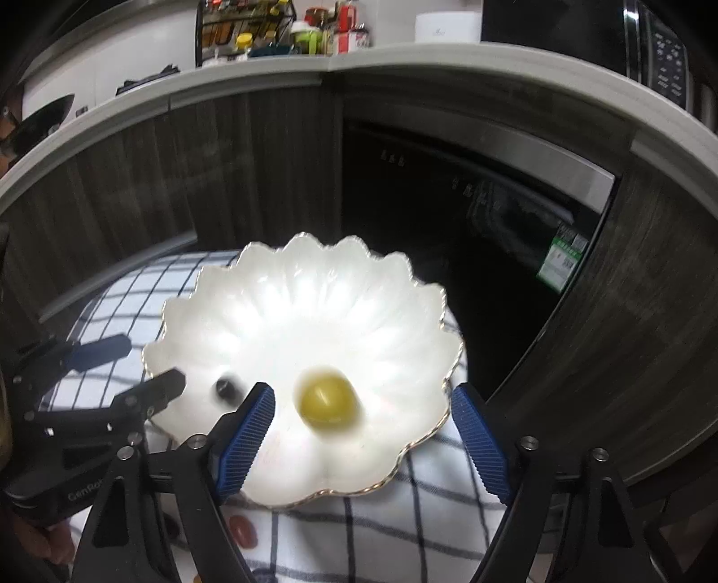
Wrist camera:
What's the range from the camera to the spot at (220, 354)?
Answer: 268mm.
Please identify which of the spot at (443, 89) and the spot at (470, 326) is nearest the camera.
Answer: The spot at (443, 89).
Give me the range from the camera to the spot at (466, 144).
Answer: 336mm.
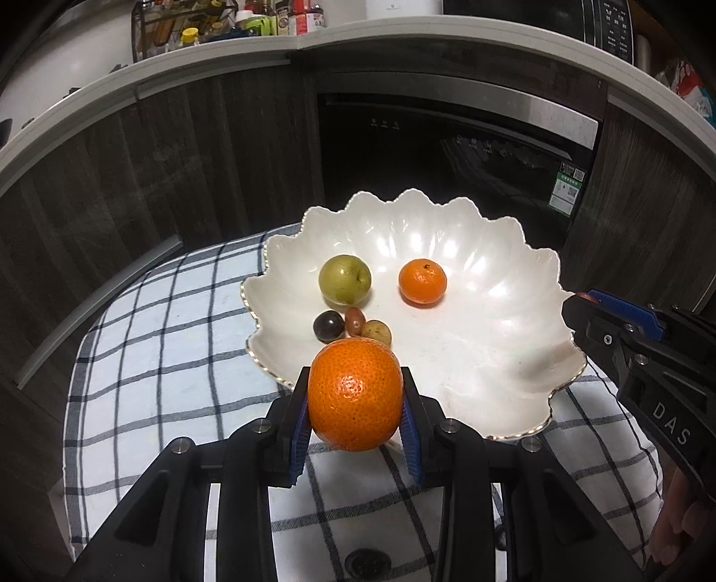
What's the range from the camera to the spot at (296, 189)?
Answer: 694mm.
Please identify which of the spot at (373, 463) and the spot at (403, 341) is nearest the camera.
Answer: The spot at (373, 463).
Give me the range from the camera to the spot at (512, 336).
Answer: 226mm.
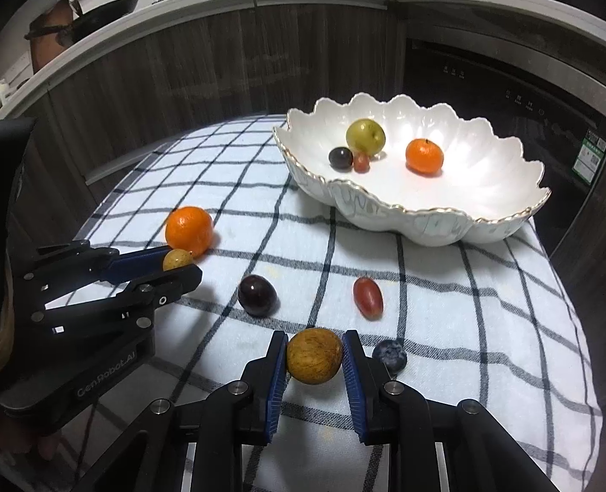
What's the range from the camera to the spot at (264, 215)?
Answer: 253mm.
Please identify which of the spot at (317, 226) and the spot at (153, 289) is nearest the camera.
Answer: The spot at (153, 289).
Give me the range from the camera to the spot at (217, 289).
Answer: 194mm.
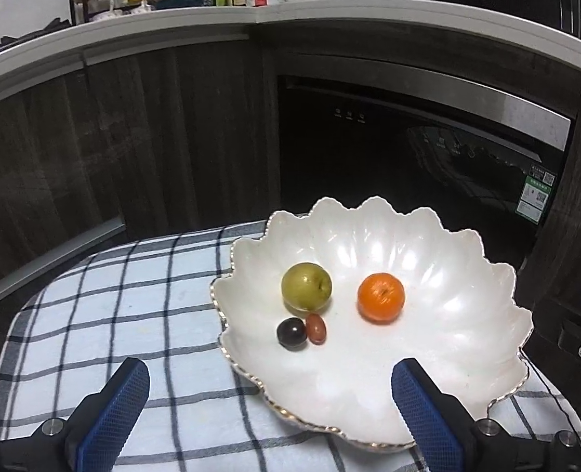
What's the range from the camera to the spot at (157, 316)?
Answer: 311mm.
Please identify which of the spot at (209, 127) and the spot at (479, 201) is nearest the camera.
Answer: The spot at (479, 201).
Give me the range from the camera to the spot at (511, 116).
Answer: 360mm.
